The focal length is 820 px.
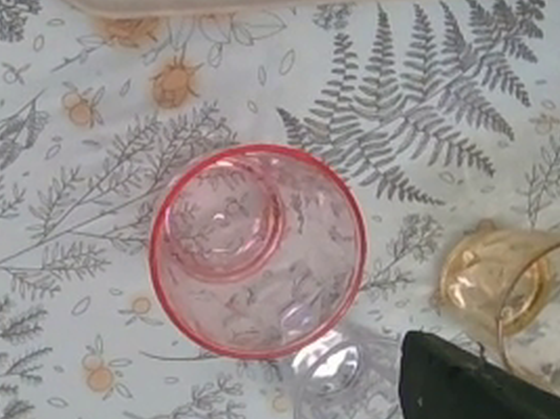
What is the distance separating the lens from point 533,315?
0.44 metres

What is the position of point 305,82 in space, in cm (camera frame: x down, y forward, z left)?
(-6.0, 40.3, -1.1)

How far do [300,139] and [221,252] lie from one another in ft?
0.22

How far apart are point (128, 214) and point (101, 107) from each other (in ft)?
0.17

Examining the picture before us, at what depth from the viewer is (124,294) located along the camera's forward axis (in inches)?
15.63

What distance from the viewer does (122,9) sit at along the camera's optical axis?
374 mm

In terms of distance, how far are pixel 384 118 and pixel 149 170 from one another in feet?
0.39

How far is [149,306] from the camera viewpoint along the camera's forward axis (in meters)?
0.40

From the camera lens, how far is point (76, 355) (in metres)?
0.40

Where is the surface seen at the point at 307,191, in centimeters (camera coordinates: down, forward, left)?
(-0.8, 38.4, -1.1)

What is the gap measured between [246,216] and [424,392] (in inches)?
10.53

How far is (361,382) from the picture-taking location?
426mm

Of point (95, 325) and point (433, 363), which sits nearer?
point (433, 363)

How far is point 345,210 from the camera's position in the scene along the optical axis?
0.33 m

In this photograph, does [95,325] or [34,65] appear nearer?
[34,65]

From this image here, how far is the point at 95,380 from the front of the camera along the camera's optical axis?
400 mm

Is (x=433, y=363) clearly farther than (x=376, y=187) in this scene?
No
